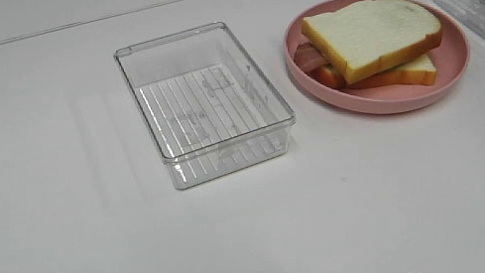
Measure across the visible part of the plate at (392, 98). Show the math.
Actual size ~ 20.3 cm
Edges: (286, 54), (469, 54)
Size in the image = 469 - 286 = 183 px
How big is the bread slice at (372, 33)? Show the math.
Actual size ~ 13.4 cm
Edges: (322, 53), (428, 11)
Size in the image = sqrt((428 - 322)**2 + (53 - 11)**2) = 114 px
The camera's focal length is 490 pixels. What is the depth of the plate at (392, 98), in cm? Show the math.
Distance from the camera = focal length * actual size / size in the image = 490 * 20.3 / 183 = 54.4 cm
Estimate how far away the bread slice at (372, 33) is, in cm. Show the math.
Distance from the camera = focal length * actual size / size in the image = 490 * 13.4 / 114 = 57.6 cm
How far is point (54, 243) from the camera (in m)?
0.437
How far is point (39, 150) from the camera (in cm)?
51.6
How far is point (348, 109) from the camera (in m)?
0.534
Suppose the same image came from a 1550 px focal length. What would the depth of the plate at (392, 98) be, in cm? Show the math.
Distance from the camera = focal length * actual size / size in the image = 1550 * 20.3 / 183 = 171.9 cm
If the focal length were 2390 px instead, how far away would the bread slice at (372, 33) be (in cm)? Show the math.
Distance from the camera = focal length * actual size / size in the image = 2390 * 13.4 / 114 = 280.9 cm
